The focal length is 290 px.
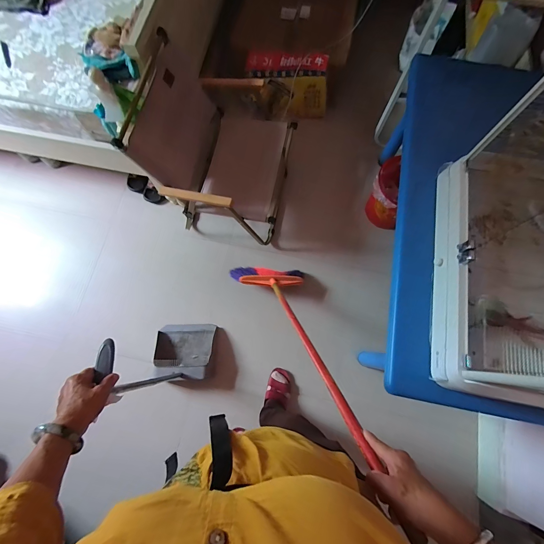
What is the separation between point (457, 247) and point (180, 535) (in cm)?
80.3

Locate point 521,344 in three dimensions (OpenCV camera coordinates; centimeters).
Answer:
(61.9, 17.9, 71.1)

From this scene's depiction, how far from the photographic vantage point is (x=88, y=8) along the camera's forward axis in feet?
3.38

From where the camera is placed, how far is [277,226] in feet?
4.73

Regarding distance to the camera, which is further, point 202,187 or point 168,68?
point 202,187

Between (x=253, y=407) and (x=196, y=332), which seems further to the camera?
(x=196, y=332)

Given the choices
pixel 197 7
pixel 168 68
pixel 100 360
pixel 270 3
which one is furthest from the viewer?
pixel 270 3

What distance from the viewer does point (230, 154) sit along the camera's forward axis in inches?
48.74

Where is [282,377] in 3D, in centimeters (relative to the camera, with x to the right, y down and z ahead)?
(4.5, 45.1, 122.2)

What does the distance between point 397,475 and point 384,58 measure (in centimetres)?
190.7

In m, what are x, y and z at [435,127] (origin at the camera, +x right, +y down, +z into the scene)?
(0.539, -0.476, 0.944)

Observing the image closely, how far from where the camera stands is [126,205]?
5.235ft

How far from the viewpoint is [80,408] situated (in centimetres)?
44.4

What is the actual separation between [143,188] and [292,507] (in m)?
1.51

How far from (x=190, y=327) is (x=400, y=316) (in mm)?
899

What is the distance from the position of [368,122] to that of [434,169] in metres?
1.01

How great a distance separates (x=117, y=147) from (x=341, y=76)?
4.515 feet

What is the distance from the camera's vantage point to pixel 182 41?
103.4cm

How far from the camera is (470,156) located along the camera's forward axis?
0.78 m

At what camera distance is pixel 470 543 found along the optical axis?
1.048 feet

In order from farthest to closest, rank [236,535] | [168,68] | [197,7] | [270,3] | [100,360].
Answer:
[270,3]
[197,7]
[168,68]
[100,360]
[236,535]

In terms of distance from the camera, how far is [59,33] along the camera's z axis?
1.01m
